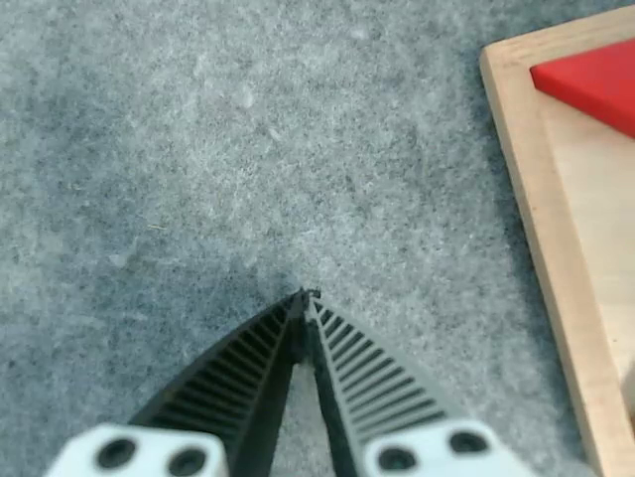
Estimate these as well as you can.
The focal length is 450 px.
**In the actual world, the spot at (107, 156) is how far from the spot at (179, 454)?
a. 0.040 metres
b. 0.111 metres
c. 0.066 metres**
b

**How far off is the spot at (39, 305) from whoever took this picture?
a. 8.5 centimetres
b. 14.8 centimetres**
b

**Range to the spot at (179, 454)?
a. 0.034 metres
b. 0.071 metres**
b

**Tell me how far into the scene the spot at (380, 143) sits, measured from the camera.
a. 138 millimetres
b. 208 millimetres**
a

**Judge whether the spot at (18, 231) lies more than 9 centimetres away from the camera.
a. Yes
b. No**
a

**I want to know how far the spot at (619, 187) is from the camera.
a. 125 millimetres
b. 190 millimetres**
a

